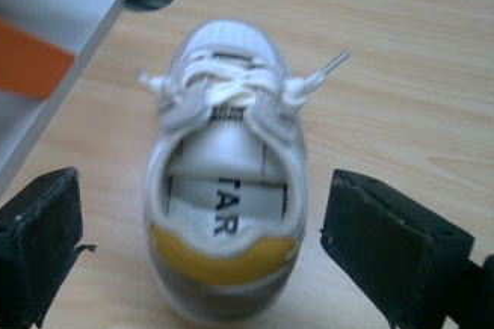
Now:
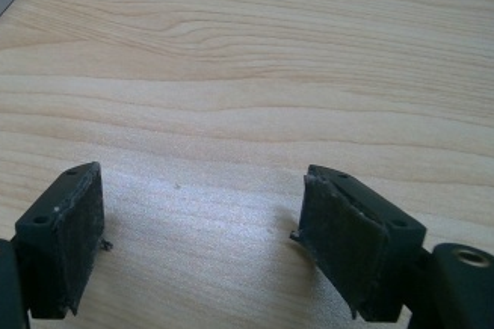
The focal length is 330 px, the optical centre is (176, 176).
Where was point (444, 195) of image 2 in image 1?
out of view
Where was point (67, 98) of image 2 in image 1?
out of view
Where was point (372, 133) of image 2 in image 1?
out of view
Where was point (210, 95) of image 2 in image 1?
out of view
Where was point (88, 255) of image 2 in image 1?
on the gripper
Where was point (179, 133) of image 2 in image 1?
out of view
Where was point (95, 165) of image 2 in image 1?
on the gripper
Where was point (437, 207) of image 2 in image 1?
out of view
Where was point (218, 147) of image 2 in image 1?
out of view
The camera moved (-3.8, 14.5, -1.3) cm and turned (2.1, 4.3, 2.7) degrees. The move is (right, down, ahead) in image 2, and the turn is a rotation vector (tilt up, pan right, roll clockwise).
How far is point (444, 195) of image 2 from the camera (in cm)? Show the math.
In image 1: out of view, so can't triangulate
Depth ≈ 11.3 cm
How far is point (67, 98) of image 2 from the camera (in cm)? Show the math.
In image 1: out of view, so can't triangulate
Depth ≈ 13.2 cm
